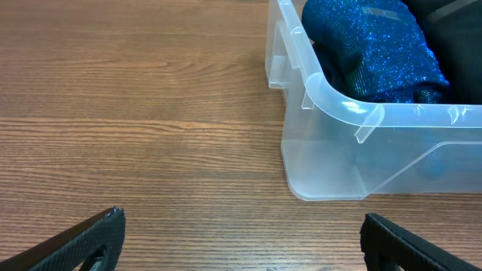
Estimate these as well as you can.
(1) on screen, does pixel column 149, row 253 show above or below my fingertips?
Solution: below
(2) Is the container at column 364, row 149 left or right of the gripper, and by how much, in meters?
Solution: right: 0.087 m
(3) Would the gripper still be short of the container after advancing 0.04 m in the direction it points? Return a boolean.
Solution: true
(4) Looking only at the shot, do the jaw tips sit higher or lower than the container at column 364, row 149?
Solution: lower
